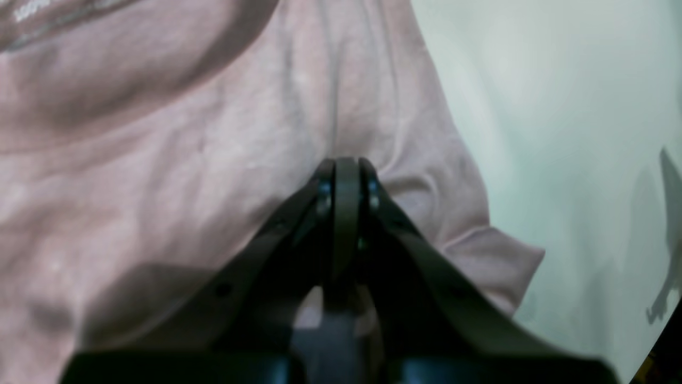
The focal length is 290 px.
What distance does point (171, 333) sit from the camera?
2.03 inches

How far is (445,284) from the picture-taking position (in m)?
0.064

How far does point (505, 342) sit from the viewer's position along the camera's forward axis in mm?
51

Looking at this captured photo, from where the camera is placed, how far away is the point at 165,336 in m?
0.051

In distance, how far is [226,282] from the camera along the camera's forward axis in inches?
2.55

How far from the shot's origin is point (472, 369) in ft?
0.131
